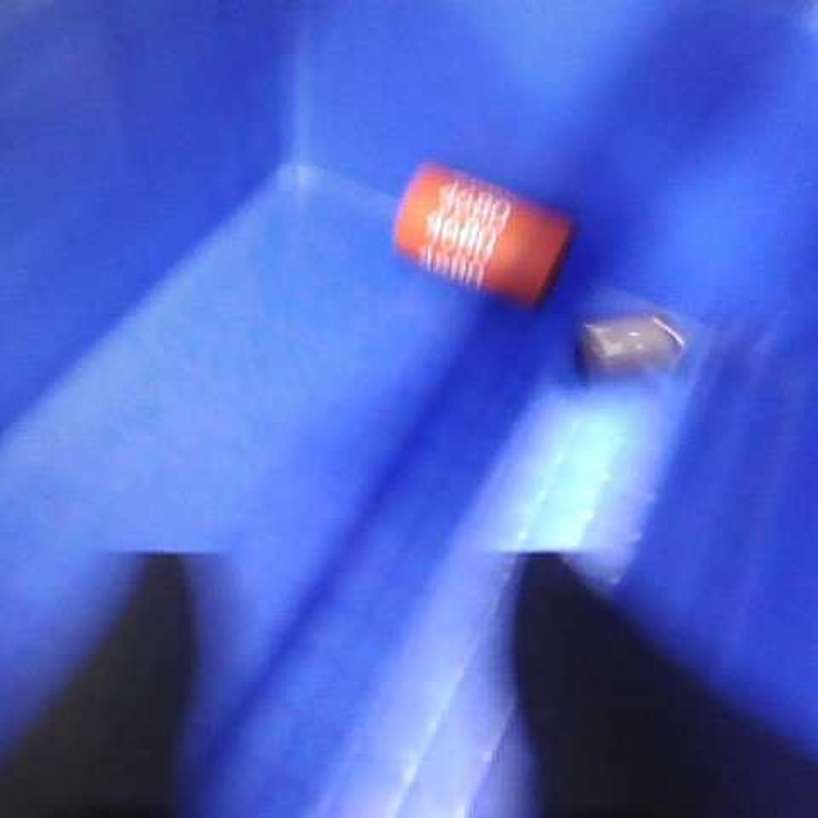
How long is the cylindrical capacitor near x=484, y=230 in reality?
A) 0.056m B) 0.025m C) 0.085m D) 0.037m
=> C
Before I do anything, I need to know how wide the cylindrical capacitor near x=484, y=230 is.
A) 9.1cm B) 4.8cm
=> B
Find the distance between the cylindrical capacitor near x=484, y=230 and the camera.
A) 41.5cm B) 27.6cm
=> A
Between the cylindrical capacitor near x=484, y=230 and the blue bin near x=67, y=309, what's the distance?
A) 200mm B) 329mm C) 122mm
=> A
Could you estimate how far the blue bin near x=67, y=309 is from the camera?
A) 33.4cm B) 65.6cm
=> A
